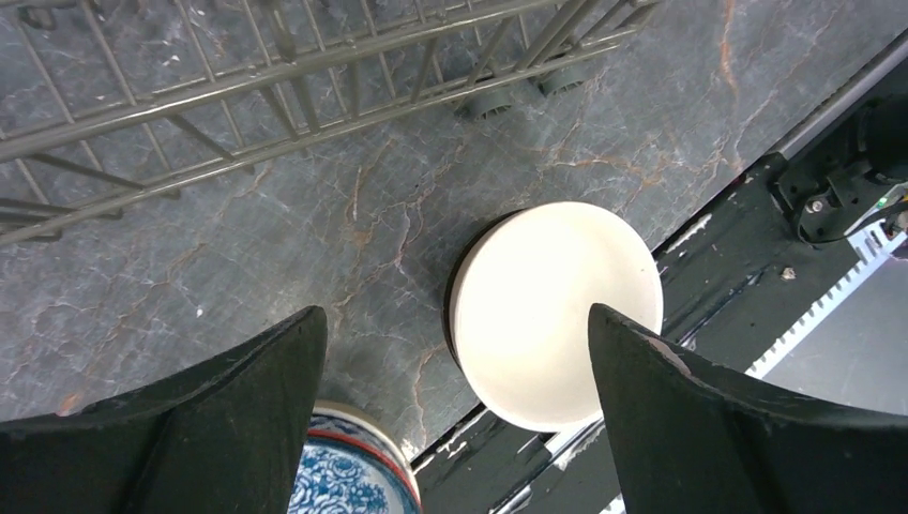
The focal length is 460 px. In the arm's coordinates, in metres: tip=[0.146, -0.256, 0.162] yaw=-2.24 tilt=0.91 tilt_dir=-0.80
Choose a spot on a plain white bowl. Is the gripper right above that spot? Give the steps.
Plain white bowl: at (562, 259)
Spot straight below the gripper: (416, 291)
Gap right in the image ≈ 0.073 m
Gap up in the image ≈ 0.019 m
Image right, in the arm's axes = (cos(yaw), sin(yaw)) = (cos(-2.24), sin(-2.24)) = (-0.620, -0.784)
Image up, in the arm's axes = (-sin(yaw), cos(yaw)) = (0.784, -0.620)
Move = gap right × image right + gap up × image up = 0.073 × (-0.620, -0.784) + 0.019 × (0.784, -0.620) = (-0.030, -0.069) m
Goal = tip + move = (0.146, -0.256) + (-0.030, -0.069) = (0.116, -0.325) m
Distance to move = √((-0.030)² + (-0.069)²) = 0.075 m
Lined up (within 0.02 m)? 0.075 ≥ 0.02, so no
